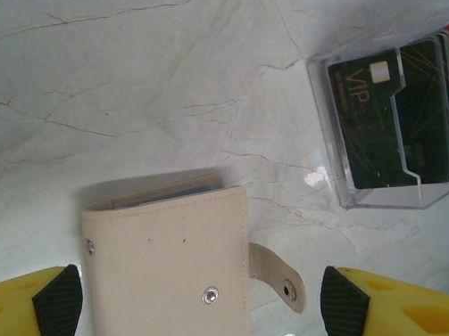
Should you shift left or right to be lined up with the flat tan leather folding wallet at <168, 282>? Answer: left
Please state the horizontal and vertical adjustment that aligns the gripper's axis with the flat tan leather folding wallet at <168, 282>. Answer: left by 14 mm / down by 49 mm
